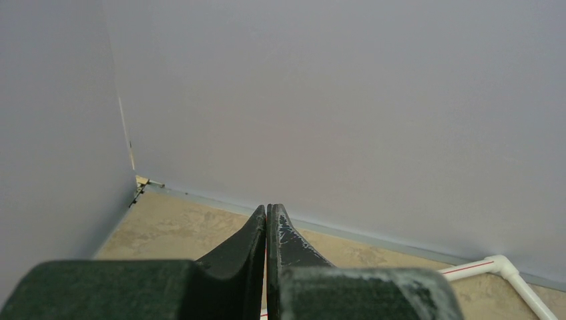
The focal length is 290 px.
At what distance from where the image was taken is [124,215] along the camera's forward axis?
1.836 ft

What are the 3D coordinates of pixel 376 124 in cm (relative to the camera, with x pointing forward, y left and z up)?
(45.8, -14.3, 6.2)

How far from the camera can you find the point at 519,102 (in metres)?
0.402

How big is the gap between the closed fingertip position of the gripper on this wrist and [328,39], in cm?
31.5

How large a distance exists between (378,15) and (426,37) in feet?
0.229

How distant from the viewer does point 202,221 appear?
0.577 metres

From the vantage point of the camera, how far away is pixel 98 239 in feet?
1.666

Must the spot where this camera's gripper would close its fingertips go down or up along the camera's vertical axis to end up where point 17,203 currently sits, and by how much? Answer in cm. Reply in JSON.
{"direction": "down", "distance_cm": 2.4}

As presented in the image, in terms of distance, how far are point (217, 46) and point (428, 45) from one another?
0.959 ft

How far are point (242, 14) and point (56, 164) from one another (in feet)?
1.085

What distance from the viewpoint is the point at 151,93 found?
487 millimetres

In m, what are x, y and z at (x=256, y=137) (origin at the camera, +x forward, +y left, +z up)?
(0.512, 0.054, 0.046)

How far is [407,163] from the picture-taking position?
498 mm

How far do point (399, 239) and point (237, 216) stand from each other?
14.08 inches

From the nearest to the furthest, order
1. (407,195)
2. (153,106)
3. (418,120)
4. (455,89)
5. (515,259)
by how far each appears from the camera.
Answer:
1. (455,89)
2. (418,120)
3. (153,106)
4. (407,195)
5. (515,259)

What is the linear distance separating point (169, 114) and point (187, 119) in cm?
3.3

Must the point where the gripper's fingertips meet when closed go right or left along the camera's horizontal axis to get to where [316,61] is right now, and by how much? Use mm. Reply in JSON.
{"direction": "right", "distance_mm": 49}

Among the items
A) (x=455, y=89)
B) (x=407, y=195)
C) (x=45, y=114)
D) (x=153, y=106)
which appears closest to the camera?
(x=45, y=114)

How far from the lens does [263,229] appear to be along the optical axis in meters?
0.108

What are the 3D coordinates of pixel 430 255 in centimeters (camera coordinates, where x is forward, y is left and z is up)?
(62.7, -31.7, -20.4)

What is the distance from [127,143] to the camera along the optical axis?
1.840ft

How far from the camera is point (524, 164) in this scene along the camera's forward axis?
0.464 meters

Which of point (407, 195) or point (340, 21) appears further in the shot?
point (407, 195)

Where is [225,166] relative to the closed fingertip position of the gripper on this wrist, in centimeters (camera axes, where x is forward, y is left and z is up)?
(42.1, 11.3, 1.8)

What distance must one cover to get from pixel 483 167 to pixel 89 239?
68.9 centimetres

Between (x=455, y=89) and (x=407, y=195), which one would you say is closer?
(x=455, y=89)
